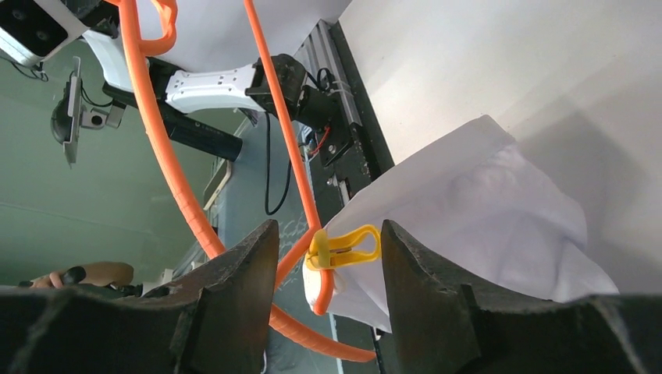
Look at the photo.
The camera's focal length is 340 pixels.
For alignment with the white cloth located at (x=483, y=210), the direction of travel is right.
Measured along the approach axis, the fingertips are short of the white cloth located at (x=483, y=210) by 4.1 cm.
